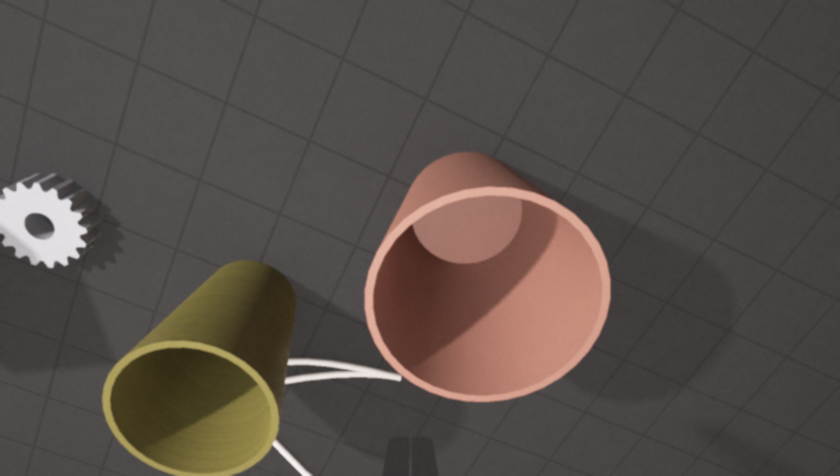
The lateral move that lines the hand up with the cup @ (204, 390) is 105 millimetres left.
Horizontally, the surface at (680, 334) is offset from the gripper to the right.
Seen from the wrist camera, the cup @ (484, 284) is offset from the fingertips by 37 millimetres right.
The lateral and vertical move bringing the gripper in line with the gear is 194 millimetres left and 4 millimetres up.
